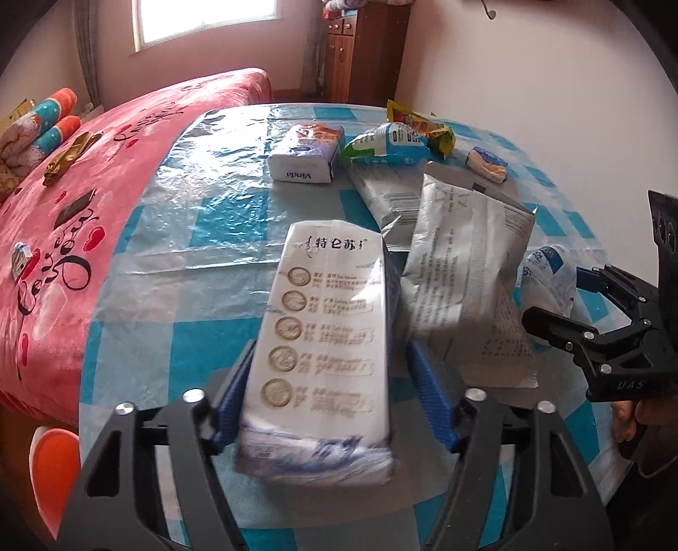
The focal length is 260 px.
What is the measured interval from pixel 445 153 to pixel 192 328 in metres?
0.307

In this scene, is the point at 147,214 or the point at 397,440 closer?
the point at 397,440

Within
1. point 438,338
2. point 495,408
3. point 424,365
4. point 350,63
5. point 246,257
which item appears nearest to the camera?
point 495,408

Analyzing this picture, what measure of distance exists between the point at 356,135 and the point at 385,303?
0.256 meters

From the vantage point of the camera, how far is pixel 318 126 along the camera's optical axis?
0.718ft

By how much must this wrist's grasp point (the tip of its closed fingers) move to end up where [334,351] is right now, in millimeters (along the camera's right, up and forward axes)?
(0, 9, -43)

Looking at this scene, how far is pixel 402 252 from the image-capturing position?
0.547ft

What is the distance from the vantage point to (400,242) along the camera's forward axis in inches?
6.27

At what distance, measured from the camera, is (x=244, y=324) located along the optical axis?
133 millimetres

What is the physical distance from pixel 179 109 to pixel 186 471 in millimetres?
974

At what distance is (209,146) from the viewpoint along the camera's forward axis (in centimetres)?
24.2

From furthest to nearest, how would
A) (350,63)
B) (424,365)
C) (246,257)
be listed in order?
(350,63) → (246,257) → (424,365)

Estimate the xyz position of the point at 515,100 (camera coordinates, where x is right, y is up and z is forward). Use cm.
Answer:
(58.4, 57.2, 53.8)

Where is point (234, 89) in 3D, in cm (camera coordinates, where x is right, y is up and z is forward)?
(-38.8, 72.2, 75.2)

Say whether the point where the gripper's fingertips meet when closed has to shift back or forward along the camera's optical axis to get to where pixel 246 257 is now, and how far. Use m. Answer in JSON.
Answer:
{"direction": "forward", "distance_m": 0.027}

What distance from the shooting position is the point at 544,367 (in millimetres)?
129

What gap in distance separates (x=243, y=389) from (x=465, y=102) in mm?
1168

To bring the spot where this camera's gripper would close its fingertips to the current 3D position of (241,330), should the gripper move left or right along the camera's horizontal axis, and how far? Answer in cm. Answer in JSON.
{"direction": "left", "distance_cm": 5.0}

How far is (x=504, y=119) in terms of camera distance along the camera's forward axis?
0.620 metres

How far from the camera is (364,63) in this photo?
113.6cm

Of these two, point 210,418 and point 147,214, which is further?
point 147,214

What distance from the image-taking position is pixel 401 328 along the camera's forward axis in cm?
12.1

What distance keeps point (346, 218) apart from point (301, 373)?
131 mm

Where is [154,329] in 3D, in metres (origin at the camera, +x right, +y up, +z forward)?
(-0.104, -0.031, 0.121)

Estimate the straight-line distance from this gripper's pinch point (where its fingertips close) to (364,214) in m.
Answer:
0.105

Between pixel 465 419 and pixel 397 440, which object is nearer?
pixel 465 419

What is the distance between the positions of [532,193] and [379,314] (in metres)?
0.339
